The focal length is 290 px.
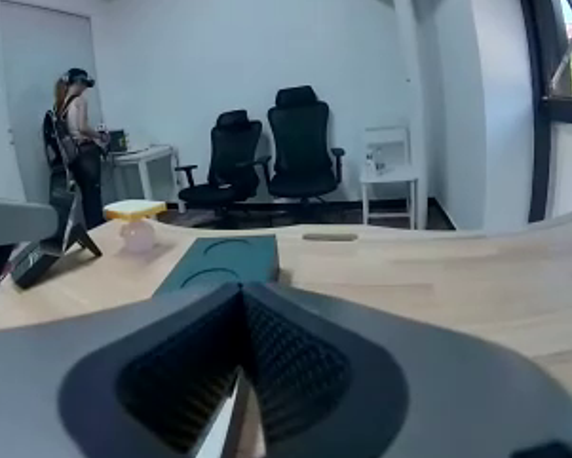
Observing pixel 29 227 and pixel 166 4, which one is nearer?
pixel 29 227

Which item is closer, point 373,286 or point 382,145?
point 373,286

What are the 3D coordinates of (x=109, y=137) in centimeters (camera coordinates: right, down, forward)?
(-162.9, -77.1, 223.9)

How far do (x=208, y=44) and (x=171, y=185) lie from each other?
158.7cm

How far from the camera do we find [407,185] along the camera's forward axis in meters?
2.501

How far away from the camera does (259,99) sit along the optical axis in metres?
2.408

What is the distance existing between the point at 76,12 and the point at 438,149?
12.687 ft

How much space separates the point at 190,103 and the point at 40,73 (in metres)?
1.577

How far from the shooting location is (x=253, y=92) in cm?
238.7

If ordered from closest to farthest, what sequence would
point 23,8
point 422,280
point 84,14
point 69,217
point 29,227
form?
point 29,227, point 69,217, point 422,280, point 23,8, point 84,14

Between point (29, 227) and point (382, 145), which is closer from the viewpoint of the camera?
point (29, 227)

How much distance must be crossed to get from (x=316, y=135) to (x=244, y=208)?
102.5 cm

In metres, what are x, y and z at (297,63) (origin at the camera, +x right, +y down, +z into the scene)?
(0.133, -1.412, 2.211)

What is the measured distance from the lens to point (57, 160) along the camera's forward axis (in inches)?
73.99

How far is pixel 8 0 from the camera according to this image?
1.279 m

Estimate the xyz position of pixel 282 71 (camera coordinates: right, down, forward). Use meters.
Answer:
(-0.005, -1.370, 2.262)

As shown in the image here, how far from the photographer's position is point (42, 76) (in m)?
1.892

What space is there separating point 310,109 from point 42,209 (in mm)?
2335

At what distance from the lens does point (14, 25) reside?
144.0 cm

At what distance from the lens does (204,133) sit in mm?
2660

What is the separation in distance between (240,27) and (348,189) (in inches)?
71.27

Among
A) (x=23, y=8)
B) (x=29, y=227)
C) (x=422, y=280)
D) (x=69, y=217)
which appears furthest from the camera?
(x=23, y=8)

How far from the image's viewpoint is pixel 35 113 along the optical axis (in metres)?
1.922
